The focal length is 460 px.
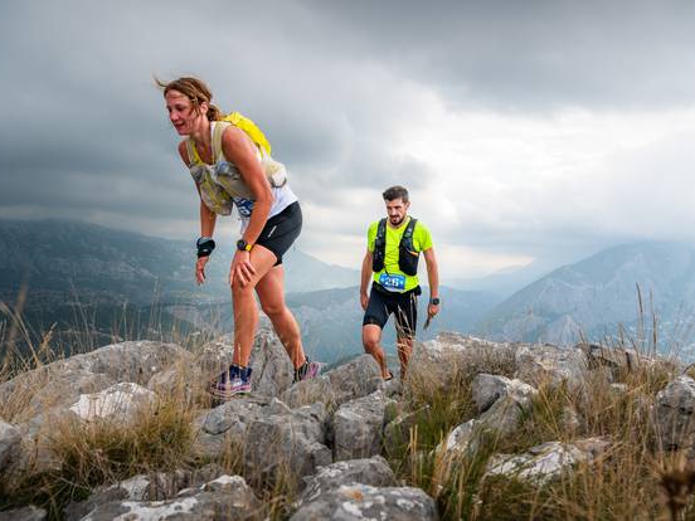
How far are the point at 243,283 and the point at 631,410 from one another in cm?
338

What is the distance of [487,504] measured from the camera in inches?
79.9

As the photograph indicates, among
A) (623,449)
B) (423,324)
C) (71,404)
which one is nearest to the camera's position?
(623,449)

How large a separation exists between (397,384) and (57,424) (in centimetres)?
353

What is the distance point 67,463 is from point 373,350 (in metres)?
5.18

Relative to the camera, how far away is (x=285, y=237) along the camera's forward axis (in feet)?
16.8

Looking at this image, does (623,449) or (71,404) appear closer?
(623,449)

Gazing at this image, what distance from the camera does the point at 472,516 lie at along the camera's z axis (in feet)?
6.29

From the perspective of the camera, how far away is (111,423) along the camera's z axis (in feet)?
10.3

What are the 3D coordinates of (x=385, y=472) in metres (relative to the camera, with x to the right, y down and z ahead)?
(0.20, 1.08, 2.35)

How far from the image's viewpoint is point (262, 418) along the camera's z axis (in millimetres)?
3222

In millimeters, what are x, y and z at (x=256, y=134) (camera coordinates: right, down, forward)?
(-922, -1281, 4727)

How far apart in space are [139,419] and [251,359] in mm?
4155

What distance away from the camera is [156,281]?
5438 mm

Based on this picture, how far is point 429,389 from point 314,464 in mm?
1534

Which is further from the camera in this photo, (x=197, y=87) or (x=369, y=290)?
(x=369, y=290)

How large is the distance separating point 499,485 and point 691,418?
171 centimetres

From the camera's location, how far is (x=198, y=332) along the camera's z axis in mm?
6619

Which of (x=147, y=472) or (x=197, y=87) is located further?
(x=197, y=87)

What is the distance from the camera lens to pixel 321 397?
17.1ft

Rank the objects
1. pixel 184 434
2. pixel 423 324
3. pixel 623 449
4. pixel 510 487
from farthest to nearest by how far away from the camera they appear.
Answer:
pixel 423 324, pixel 184 434, pixel 623 449, pixel 510 487

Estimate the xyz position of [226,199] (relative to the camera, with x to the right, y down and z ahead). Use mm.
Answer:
(-1289, -648, 4967)

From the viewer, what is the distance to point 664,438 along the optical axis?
286cm
